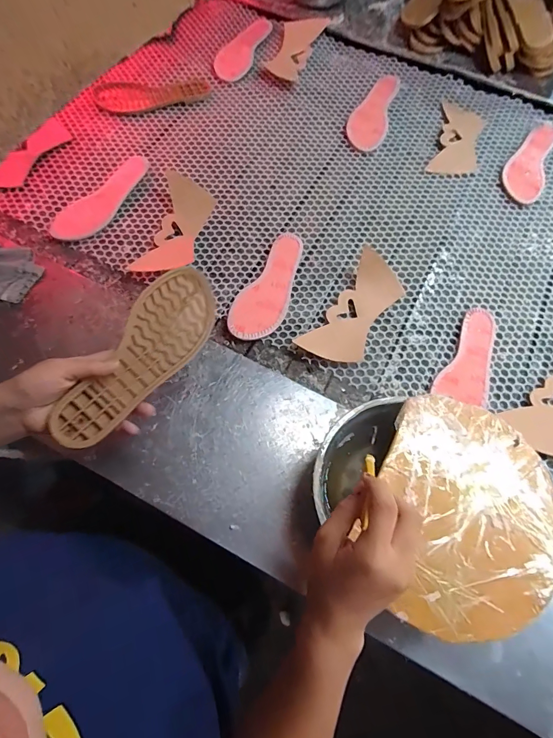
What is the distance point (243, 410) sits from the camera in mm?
481

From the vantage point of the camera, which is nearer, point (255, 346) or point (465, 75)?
point (255, 346)

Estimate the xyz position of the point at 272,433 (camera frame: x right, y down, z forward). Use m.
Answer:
(-0.009, 0.088, 0.470)

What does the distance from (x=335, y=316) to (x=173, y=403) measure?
0.291m

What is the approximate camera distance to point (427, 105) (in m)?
0.864

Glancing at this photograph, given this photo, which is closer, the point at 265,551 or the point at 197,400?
the point at 265,551

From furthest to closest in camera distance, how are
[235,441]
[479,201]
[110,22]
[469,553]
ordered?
[479,201] > [110,22] > [235,441] > [469,553]

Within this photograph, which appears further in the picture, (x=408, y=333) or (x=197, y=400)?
(x=408, y=333)

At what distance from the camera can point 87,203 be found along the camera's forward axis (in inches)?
25.12

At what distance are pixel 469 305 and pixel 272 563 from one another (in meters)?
0.518

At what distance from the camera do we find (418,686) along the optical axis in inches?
44.49

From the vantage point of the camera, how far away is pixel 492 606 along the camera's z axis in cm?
35.2

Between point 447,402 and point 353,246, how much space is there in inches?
13.86

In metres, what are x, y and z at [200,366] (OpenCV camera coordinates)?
(-0.112, 0.000, 0.503)

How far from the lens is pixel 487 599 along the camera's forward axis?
0.353m

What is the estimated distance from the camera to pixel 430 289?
64.8 cm

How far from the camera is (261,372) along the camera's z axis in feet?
1.685

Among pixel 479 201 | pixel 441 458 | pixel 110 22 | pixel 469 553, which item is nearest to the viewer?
pixel 469 553

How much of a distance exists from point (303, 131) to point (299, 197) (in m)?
0.192

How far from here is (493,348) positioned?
61.3 centimetres

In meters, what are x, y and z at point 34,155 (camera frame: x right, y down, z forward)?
(-0.463, -0.398, 0.672)

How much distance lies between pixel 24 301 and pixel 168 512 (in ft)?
1.251

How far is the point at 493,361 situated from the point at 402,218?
309 millimetres
